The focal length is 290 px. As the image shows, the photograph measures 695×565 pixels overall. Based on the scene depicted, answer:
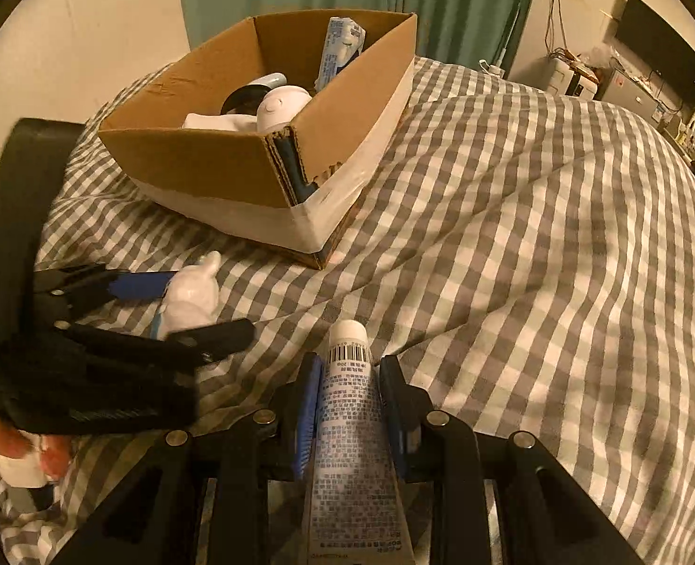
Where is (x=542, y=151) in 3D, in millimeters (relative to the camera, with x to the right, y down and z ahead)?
(150, -102, 171)

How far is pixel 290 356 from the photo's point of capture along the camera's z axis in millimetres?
155

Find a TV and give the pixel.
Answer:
[662,55]

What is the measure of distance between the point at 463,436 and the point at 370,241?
0.482 feet

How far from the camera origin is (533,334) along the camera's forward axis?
110mm

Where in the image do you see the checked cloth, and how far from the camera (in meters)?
[539, 234], 0.139 meters

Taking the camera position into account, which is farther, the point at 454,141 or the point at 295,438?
the point at 454,141

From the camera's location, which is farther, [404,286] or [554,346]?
[404,286]

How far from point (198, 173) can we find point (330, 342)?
0.10 metres

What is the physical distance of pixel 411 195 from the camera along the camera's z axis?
203 mm

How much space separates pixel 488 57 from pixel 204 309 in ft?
7.20

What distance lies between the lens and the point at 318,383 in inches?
4.23

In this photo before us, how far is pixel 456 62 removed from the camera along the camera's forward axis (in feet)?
4.89

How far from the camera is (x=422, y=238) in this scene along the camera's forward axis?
18.4cm

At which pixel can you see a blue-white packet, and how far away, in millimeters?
(339, 50), 178 millimeters

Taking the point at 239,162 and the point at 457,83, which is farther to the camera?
the point at 457,83

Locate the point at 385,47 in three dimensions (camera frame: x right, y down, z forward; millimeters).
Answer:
(22, -142, 133)

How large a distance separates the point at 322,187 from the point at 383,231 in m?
0.07

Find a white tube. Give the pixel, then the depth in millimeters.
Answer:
(350, 423), 85 millimeters

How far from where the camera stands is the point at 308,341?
0.16 m

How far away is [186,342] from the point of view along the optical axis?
0.11 m
